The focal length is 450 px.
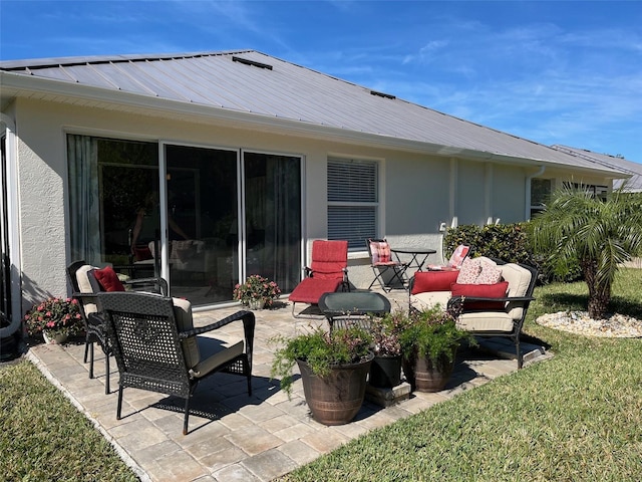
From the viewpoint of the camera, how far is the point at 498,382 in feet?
12.8

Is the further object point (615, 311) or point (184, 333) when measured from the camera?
point (615, 311)

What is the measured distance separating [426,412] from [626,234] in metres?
3.92

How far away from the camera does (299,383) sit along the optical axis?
3.96 meters

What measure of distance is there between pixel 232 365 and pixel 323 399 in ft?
2.87

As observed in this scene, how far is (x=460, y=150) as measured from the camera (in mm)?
9266

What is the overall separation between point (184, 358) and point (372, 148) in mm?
6363

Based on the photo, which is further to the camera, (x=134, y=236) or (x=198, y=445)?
(x=134, y=236)

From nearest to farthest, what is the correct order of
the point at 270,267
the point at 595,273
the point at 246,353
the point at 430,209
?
the point at 246,353 < the point at 595,273 < the point at 270,267 < the point at 430,209

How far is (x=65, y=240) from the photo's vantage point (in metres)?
5.32

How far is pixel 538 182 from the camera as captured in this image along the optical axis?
1299 cm

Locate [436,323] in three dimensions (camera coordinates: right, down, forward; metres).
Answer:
(0.95, 0.68, 3.67)

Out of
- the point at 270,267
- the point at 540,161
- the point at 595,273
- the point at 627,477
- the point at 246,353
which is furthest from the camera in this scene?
the point at 540,161

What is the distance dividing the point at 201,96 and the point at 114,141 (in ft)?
4.30

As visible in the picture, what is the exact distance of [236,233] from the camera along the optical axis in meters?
6.85

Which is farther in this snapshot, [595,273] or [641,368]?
[595,273]

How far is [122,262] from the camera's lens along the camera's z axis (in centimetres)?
590

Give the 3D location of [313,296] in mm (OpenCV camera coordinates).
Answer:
(-105, 774, 6234)

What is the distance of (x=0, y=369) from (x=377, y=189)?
661cm

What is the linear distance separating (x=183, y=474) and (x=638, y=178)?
77.2 ft

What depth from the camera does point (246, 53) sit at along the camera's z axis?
11656 mm

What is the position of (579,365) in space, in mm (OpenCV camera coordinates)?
(2479, 1189, 4305)

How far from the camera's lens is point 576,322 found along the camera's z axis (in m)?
5.91
